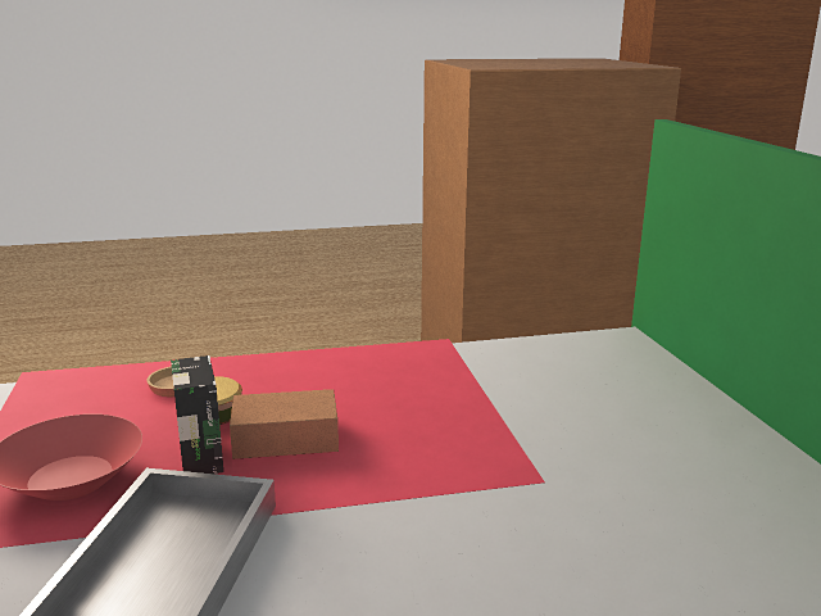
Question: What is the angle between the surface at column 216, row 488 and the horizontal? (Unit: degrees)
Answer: 90

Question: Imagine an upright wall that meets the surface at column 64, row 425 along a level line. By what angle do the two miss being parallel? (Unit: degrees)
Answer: 43

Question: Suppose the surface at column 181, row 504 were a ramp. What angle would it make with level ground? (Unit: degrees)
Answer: 0

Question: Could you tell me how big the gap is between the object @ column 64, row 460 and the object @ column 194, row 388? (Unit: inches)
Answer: 1.6

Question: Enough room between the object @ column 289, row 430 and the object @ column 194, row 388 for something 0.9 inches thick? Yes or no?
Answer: no

